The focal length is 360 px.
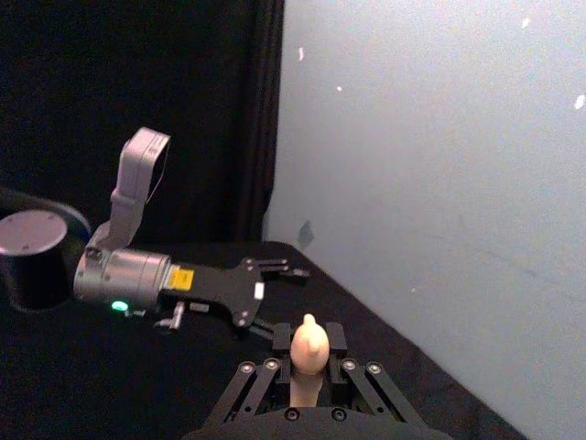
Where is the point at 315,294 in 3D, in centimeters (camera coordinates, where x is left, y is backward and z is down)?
(-4.4, -65.9, 13.6)

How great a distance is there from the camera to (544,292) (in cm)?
38.7

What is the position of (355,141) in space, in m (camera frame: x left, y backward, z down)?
(-0.120, -0.671, -0.146)

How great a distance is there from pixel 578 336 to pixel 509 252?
0.10 metres

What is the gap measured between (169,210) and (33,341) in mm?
549

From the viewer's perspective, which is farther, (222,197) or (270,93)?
(222,197)

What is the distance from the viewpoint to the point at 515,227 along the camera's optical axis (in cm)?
41.3

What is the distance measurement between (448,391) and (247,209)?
0.68 m

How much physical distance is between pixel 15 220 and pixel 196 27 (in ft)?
2.33

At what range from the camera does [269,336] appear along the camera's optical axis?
333 mm

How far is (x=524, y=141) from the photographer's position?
0.40 m

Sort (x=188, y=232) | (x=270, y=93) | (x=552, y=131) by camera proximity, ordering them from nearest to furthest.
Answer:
(x=552, y=131)
(x=270, y=93)
(x=188, y=232)

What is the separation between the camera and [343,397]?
133 mm

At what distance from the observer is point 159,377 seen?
41.4cm

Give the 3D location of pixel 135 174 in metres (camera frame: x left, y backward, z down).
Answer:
(0.110, -0.253, -0.032)

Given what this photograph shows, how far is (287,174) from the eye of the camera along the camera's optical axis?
92.1 centimetres

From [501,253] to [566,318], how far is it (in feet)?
0.30

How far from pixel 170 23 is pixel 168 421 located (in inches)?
32.55

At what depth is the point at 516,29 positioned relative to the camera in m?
0.41

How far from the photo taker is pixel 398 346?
0.53 meters

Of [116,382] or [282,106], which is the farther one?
[282,106]

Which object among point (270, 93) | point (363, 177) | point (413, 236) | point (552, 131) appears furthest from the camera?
point (270, 93)
